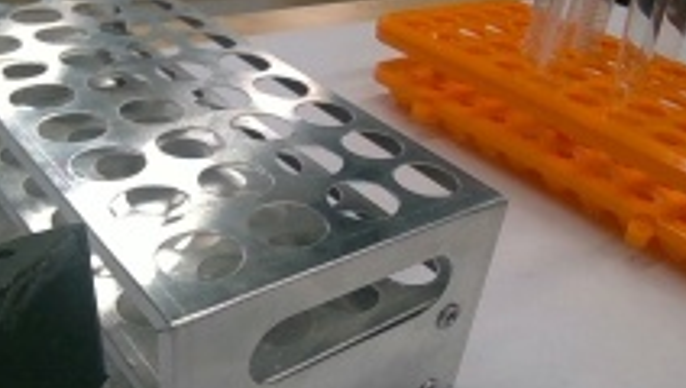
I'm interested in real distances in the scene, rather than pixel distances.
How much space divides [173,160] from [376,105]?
0.796 feet

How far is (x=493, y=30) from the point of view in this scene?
413mm

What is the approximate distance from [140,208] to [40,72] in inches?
3.51

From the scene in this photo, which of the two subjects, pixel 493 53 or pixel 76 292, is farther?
pixel 493 53

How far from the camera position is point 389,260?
17.1cm

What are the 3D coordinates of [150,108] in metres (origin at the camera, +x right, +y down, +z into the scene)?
(-0.058, -0.025, 0.215)

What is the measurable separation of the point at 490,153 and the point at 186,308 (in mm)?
259

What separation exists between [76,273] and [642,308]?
9.77 inches

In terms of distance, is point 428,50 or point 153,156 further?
point 428,50

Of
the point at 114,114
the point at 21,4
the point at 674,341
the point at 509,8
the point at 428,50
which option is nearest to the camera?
the point at 114,114

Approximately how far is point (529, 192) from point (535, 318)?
0.323 feet

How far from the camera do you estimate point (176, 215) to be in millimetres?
167

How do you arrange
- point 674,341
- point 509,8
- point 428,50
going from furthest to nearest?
1. point 509,8
2. point 428,50
3. point 674,341

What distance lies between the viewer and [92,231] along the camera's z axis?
160mm

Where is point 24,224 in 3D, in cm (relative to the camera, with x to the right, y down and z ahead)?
(-9.4, 0.9, 21.0)

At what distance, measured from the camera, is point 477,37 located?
1.296ft

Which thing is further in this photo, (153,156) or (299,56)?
(299,56)

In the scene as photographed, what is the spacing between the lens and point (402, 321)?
19.0 centimetres

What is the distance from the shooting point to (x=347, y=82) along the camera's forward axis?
0.444 m

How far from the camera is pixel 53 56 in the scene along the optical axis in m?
0.241

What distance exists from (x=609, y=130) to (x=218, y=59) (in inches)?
6.68

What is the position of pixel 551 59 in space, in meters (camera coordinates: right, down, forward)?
(0.099, -0.063, 0.332)

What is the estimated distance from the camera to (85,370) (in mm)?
83
